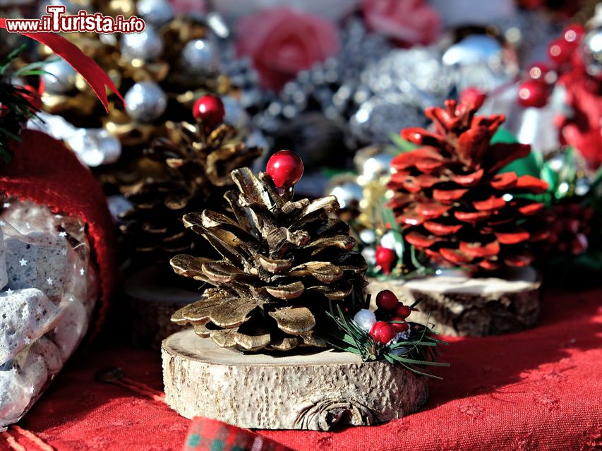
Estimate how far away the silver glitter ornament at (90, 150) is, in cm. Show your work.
Edges: (66, 144), (121, 144)
Actual size ≈ 2.2 cm
Size in pixels = 121 - 66 = 55 px
Focal length ≈ 2050 px
Depth = focal length * actual size / size in pixels = 2050 * 2.2 / 55 = 82.0 cm
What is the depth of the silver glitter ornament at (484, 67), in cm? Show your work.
Edges: (441, 61), (516, 61)
Actual size ≈ 3.8 cm
Size in pixels = 516 - 441 = 75 px
Depth = focal length * actual size / size in pixels = 2050 * 3.8 / 75 = 103.9 cm
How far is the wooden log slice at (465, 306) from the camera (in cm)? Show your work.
Edges: (368, 293), (541, 281)
Actual size ≈ 6.7 cm
Size in pixels = sqrt((541 - 368)^2 + (293 - 281)^2) = 173 px
Depth = focal length * actual size / size in pixels = 2050 * 6.7 / 173 = 79.4 cm
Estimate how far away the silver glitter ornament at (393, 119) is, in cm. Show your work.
Edges: (352, 134), (415, 104)
Actual size ≈ 3.4 cm
Size in pixels = sqrt((415 - 352)^2 + (134 - 104)^2) = 70 px
Depth = focal length * actual size / size in pixels = 2050 * 3.4 / 70 = 99.6 cm
